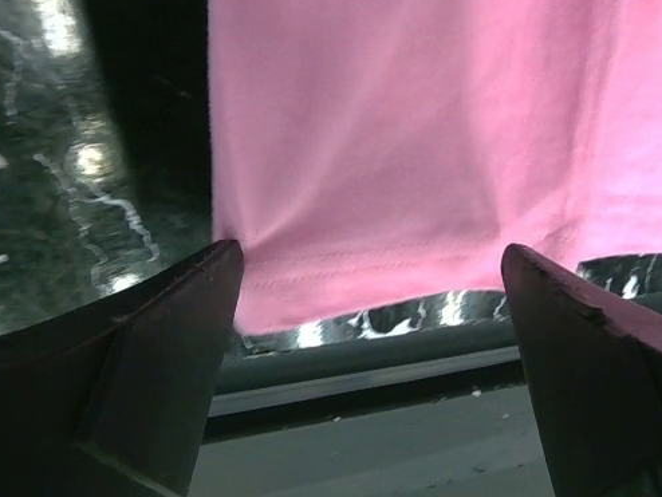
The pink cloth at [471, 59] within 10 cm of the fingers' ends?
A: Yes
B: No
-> A
